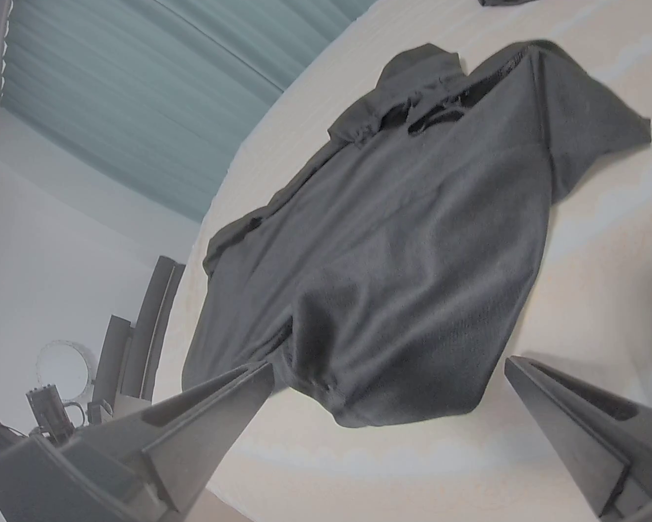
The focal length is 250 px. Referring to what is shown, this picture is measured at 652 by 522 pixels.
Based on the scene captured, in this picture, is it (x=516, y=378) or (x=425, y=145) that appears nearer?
(x=516, y=378)

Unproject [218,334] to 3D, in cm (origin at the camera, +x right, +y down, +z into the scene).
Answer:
(-15.3, 10.4, 35.4)

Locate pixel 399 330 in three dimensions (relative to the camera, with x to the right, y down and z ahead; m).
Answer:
(0.038, 0.038, 0.133)

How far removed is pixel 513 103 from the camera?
0.097m

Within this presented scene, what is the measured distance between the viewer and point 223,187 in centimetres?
111.6

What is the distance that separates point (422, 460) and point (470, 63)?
30.2cm

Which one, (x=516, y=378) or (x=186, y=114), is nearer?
(x=516, y=378)

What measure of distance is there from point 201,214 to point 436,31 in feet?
8.509

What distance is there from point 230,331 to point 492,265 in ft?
1.022

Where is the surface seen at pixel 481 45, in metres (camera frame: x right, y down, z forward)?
(0.142, -0.212, 0.166)

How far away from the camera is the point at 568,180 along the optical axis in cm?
8.2

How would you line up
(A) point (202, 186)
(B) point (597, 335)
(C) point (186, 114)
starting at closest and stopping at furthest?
(B) point (597, 335) → (C) point (186, 114) → (A) point (202, 186)

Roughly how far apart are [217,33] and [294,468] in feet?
6.028

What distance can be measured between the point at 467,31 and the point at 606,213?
0.897 feet

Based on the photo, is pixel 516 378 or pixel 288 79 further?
pixel 288 79

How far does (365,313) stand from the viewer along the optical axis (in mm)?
157

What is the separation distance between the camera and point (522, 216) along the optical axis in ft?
0.308

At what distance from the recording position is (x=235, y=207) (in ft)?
2.184

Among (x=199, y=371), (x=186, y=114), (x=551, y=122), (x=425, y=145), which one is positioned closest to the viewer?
(x=551, y=122)

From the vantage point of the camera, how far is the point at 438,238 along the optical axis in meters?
0.126

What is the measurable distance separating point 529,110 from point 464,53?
163 millimetres

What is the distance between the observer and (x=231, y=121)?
5.336ft

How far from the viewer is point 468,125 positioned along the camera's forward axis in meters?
0.125
